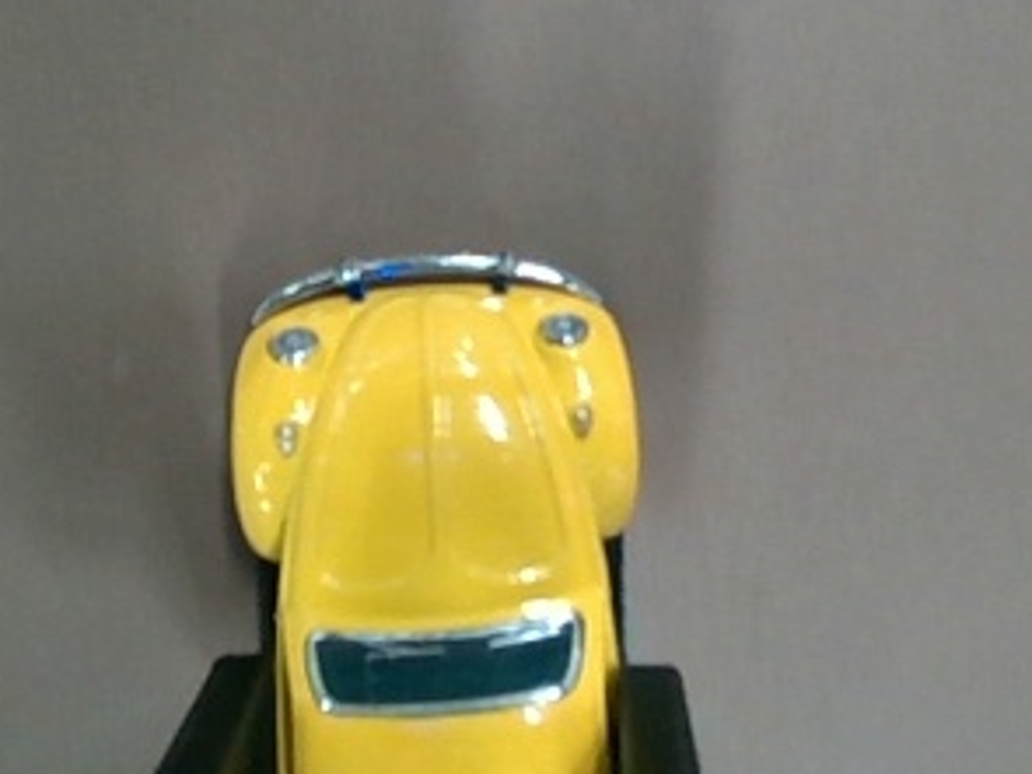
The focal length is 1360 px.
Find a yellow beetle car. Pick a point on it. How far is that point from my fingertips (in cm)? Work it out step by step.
Where the fingertips would meet: at (454, 740), depth ≈ 16.4 cm
Yellow beetle car: at (439, 401), depth ≈ 14.8 cm
Forward = object depth - fingertip depth = 14.8 - 16.4 = -1.6 cm
Right of the fingertips ≈ -0.1 cm
Down from the fingertips ≈ -4.3 cm
Distance = √(forward² + right² + down²) = √((-1.6)² + (-0.1)² + (-4.3)²) = 4.6 cm
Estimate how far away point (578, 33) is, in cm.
16.7
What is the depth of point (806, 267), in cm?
17.3
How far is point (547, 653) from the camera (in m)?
0.144
